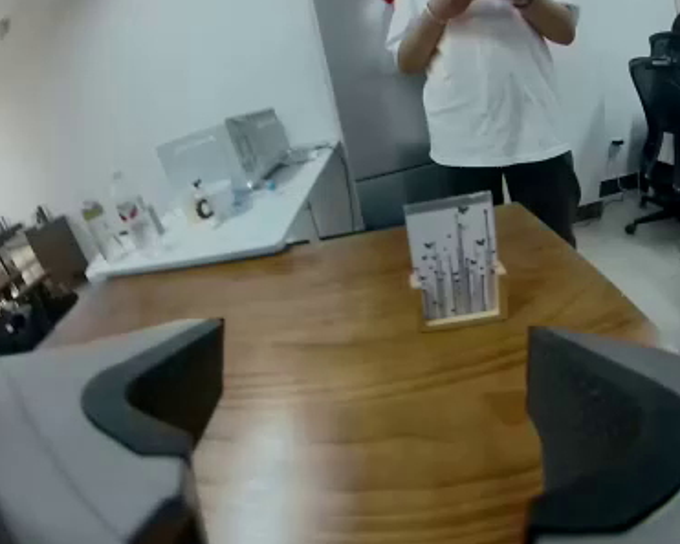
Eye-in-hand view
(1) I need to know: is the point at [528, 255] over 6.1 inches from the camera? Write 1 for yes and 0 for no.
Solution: 1
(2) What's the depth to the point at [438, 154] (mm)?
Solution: 715 millimetres
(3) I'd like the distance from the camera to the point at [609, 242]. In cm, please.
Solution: 135.8 centimetres
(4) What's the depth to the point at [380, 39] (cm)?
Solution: 69.7 centimetres
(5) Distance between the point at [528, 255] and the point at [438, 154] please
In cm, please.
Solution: 48.5 centimetres
